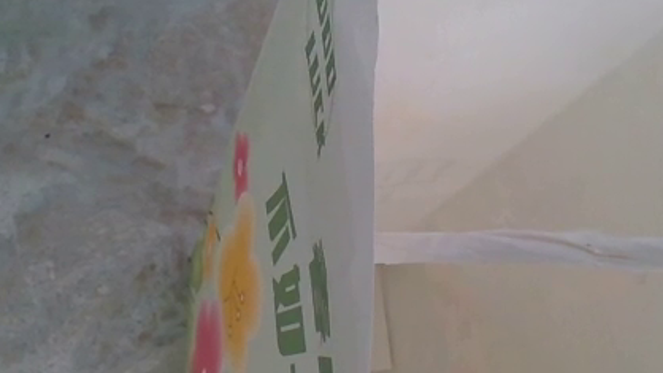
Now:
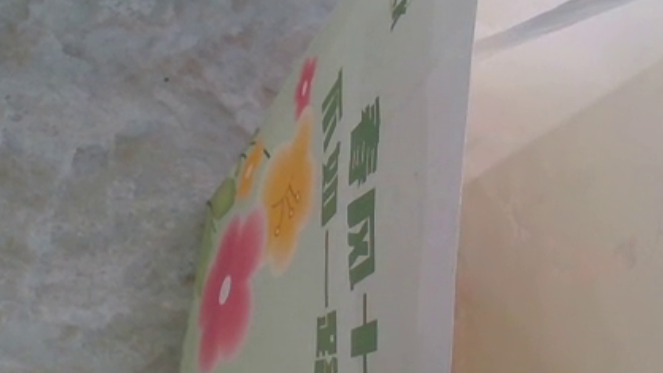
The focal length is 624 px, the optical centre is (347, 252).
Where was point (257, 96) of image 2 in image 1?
[152, 116]
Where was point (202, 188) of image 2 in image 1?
[124, 238]
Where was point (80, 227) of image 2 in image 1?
[10, 328]
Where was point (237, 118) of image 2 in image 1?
[137, 148]
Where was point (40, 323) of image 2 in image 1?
out of view
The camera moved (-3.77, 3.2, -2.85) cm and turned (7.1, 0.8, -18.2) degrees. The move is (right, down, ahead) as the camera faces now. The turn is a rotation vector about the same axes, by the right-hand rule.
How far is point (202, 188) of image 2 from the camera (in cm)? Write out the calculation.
In image 1: (124, 238)
Lens distortion: small
Without the rotation = (124, 238) rotated by (-7.1, -0.8, 18.2) degrees = (118, 244)
Disparity in x = 118 − 202 = -84 px
Pixels from centre = 118 − 347 = -229 px
Depth = (focal length × move right − pixels from centre × move ahead) ÷ disparity = (624 × (-3.77) − (-229) × (-2.85)) ÷ (-84) = (-2352.48 − 652.65) ÷ (-84) = -3005.13 ÷ (-84) = 35.8 cm
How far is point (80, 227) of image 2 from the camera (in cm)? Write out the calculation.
In image 1: (10, 328)
Lens distortion: small
Without the rotation = (10, 328) rotated by (-7.1, -0.8, 18.2) degrees = (-25, 294)
Disparity in x = -25 − 80 = -105 px
Pixels from centre = -25 − 347 = -372 px
Depth = (focal length × move right − pixels from centre × move ahead) ÷ disparity = (624 × (-3.77) − (-372) × (-2.85)) ÷ (-105) = (-2352.48 − 1060.2) ÷ (-105) = -3412.68 ÷ (-105) = 32.5 cm
